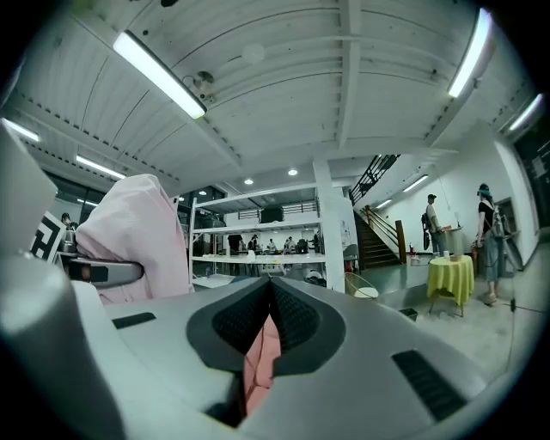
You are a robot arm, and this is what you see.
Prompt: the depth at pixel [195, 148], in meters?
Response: 1.905 meters

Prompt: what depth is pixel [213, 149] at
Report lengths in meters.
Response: 2.027 meters

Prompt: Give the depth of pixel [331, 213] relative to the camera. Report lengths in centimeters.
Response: 172.9 centimeters

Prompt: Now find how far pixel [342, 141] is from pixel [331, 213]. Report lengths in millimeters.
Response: 1178 millimeters

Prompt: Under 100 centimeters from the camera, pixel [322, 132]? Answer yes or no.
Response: No

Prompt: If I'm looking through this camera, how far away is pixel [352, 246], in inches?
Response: 107.5 inches

